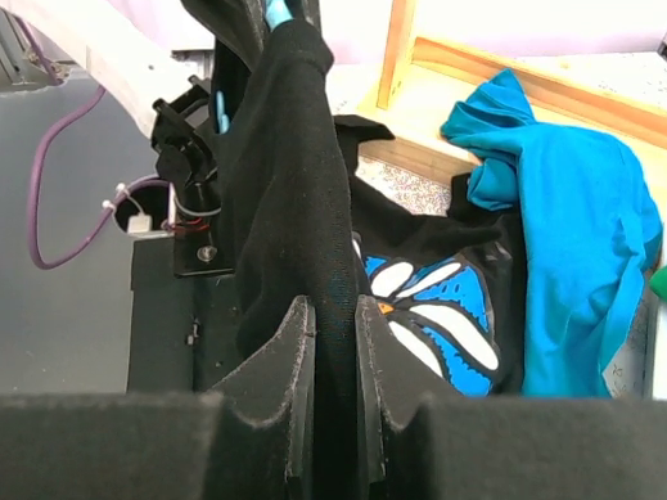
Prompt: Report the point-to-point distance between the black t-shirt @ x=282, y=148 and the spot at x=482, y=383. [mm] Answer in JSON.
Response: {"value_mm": 269}

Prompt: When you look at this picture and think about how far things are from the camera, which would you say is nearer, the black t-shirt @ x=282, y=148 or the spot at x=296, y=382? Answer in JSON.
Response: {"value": "spot at x=296, y=382"}

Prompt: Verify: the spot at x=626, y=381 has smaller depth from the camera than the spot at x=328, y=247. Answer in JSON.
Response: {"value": false}

